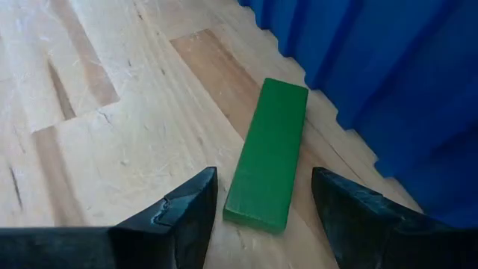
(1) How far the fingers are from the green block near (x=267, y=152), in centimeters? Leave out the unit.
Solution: 1.1
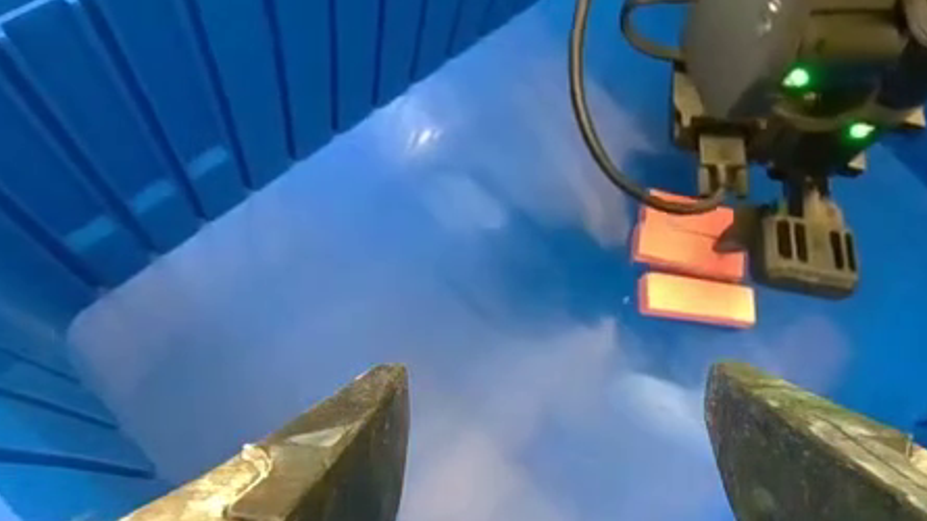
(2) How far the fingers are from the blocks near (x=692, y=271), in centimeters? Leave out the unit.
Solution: 25.0
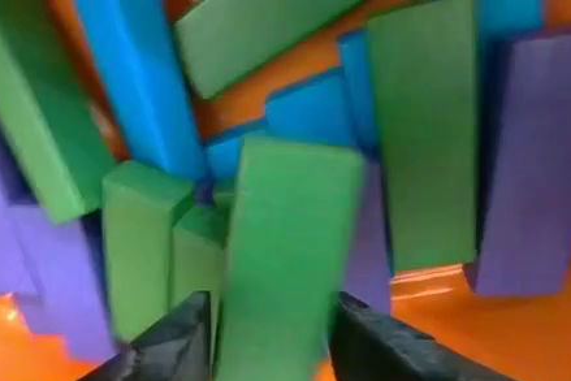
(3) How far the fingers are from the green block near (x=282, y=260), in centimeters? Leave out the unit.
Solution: 2.0
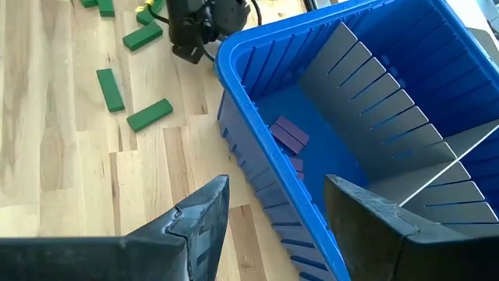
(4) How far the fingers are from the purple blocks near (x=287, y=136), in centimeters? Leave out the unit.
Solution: 40.2
